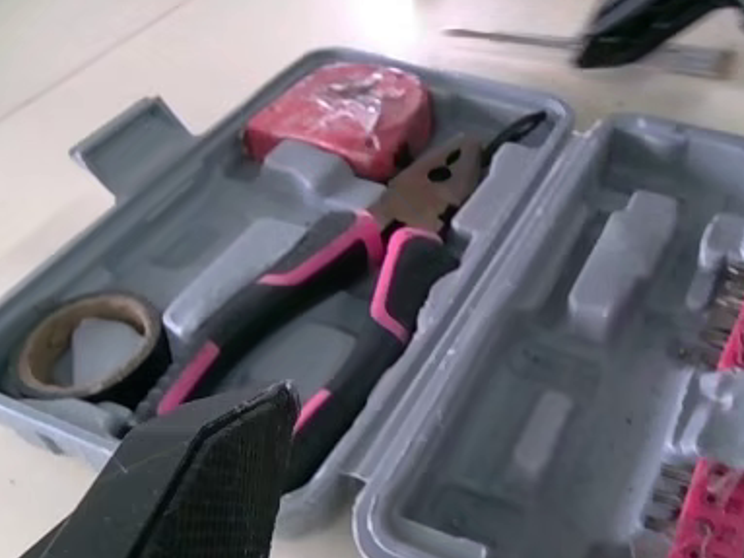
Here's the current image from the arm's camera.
The range from the camera to the pliers is 10 inches.
